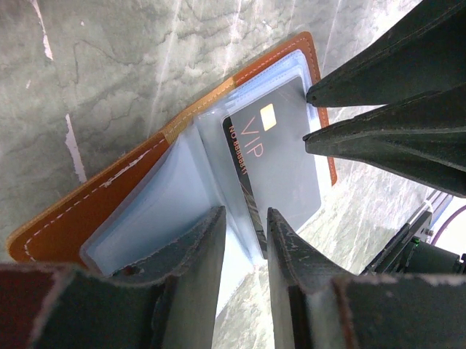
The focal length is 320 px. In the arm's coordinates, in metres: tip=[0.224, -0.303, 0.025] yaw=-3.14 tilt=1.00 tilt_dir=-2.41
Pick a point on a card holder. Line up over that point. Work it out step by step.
Card holder: at (52, 235)
Where the gripper would land: (237, 210)
Error right in the picture ≈ -0.075 m
Error up in the picture ≈ 0.012 m (as if seen from straight overhead; perspective puts the point's pixel below the landing spot)
Picture right, in the arm's axes = (cos(yaw), sin(yaw)) = (cos(-3.14), sin(-3.14)) = (-1.000, -0.002)
Picture up, in the arm's axes = (-sin(yaw), cos(yaw)) = (0.002, -1.000)
Move = error right × picture right + error up × picture up = -0.075 × (-1.000, -0.002) + 0.012 × (0.002, -1.000) = (0.075, -0.012) m
Target = tip + move = (0.224, -0.303) + (0.075, -0.012) = (0.299, -0.315) m
Distance to move = √(0.075² + (-0.012)²) = 0.076 m
Already lined up (within 0.02 m)? 0.076 ≥ 0.02, so no
